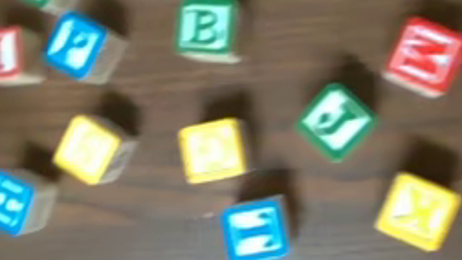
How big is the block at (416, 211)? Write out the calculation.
True span ~ 3.3 cm
Edges: (385, 198), (449, 226)
Span in the image = sqrt((449 - 385)**2 + (226 - 198)**2) = 70 px
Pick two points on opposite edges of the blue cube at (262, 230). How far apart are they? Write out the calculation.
True span ~ 3.3 cm
Edges: (226, 238), (287, 225)
Span in the image = sqrt((287 - 226)**2 + (238 - 225)**2) = 62 px
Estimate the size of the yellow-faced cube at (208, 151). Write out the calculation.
True span ~ 3.5 cm
Edges: (181, 157), (244, 145)
Span in the image = sqrt((244 - 181)**2 + (157 - 145)**2) = 64 px
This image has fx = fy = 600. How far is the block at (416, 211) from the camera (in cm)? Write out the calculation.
Distance = focal length * true span / span in the image = 600 * 3.3 / 70 = 28.3 cm
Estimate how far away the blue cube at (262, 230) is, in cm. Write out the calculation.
Distance = focal length * true span / span in the image = 600 * 3.3 / 62 = 31.9 cm
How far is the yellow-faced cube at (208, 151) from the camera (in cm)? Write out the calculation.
Distance = focal length * true span / span in the image = 600 * 3.5 / 64 = 32.8 cm
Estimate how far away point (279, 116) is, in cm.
33.8
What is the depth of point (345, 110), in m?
0.300
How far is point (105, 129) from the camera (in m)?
0.336
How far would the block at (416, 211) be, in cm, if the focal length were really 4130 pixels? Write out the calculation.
Distance = focal length * true span / span in the image = 4130 * 3.3 / 70 = 194.7 cm
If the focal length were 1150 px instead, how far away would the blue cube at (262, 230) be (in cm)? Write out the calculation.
Distance = focal length * true span / span in the image = 1150 * 3.3 / 62 = 61.2 cm
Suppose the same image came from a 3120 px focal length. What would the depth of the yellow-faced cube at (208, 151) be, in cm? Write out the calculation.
Distance = focal length * true span / span in the image = 3120 * 3.5 / 64 = 170.6 cm
